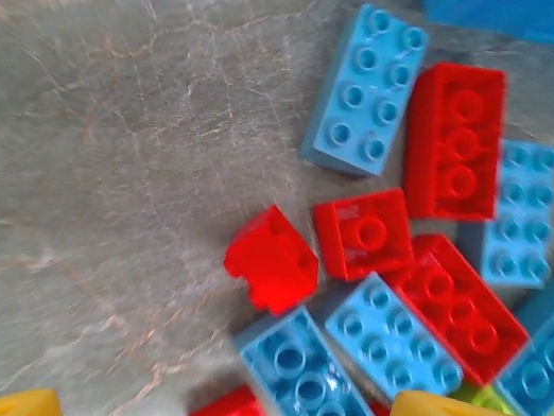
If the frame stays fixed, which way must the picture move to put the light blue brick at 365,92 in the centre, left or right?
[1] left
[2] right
[1]
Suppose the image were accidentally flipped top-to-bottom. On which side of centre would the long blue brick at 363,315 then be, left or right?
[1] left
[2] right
[2]
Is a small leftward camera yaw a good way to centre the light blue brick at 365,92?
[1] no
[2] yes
[1]
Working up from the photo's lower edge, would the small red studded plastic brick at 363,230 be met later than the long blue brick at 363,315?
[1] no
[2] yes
[2]
